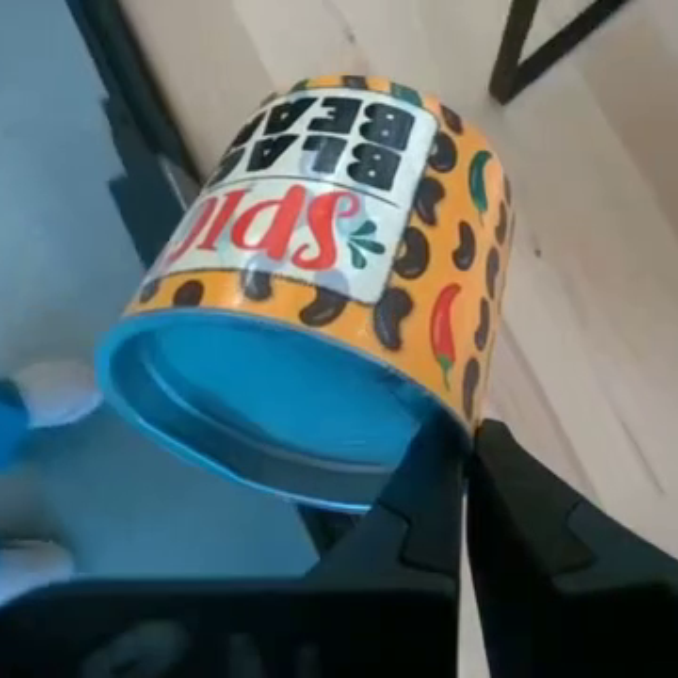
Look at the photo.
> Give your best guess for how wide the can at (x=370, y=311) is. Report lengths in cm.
about 5.8 centimetres
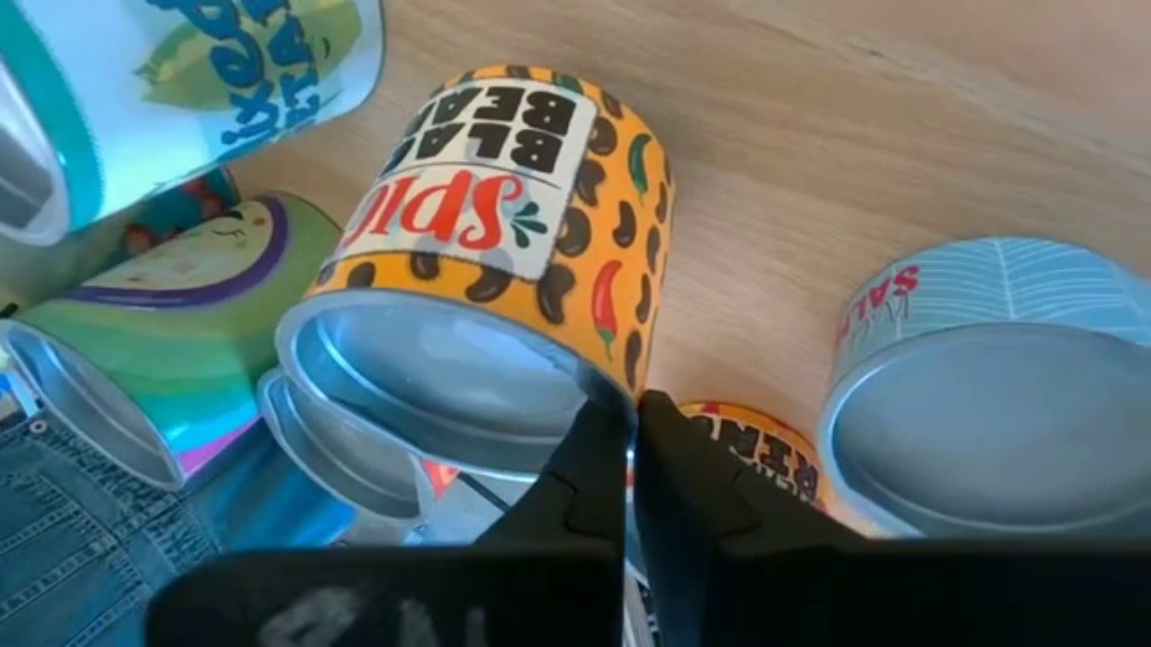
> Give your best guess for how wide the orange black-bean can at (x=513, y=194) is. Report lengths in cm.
about 5.8 centimetres
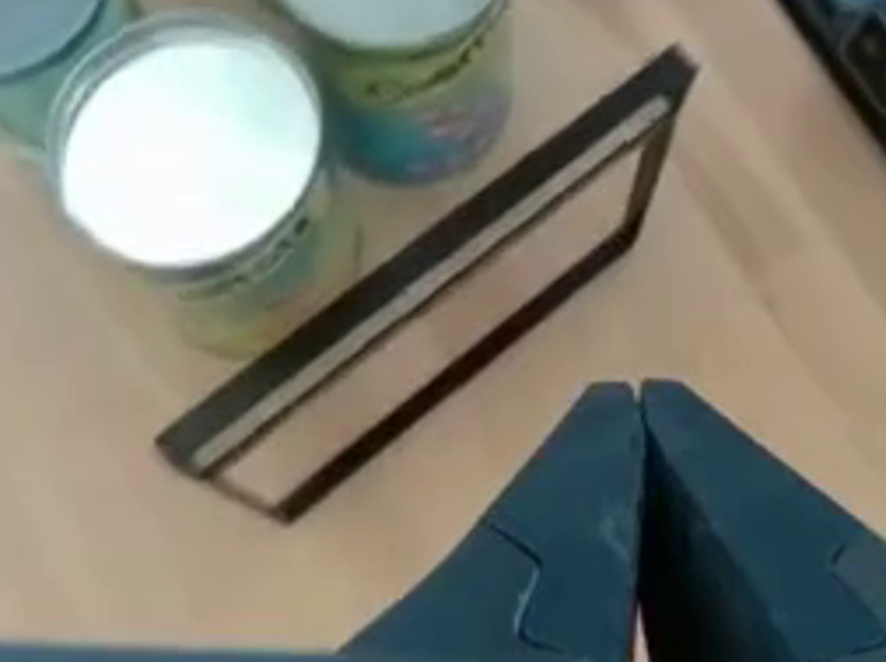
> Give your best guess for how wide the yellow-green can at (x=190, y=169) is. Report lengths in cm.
about 6.5 centimetres
